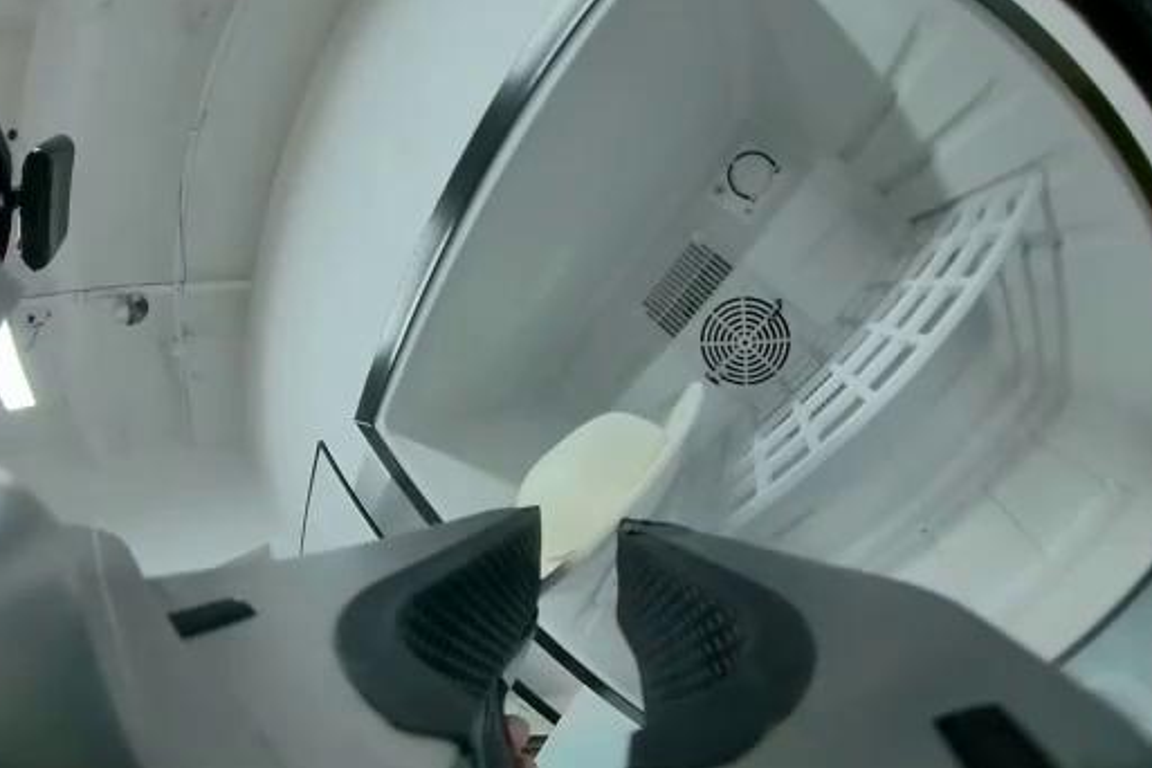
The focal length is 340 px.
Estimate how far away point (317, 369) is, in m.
1.209
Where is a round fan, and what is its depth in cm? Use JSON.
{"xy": [746, 340], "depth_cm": 28.2}
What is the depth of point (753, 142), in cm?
25.3
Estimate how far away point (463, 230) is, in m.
0.153
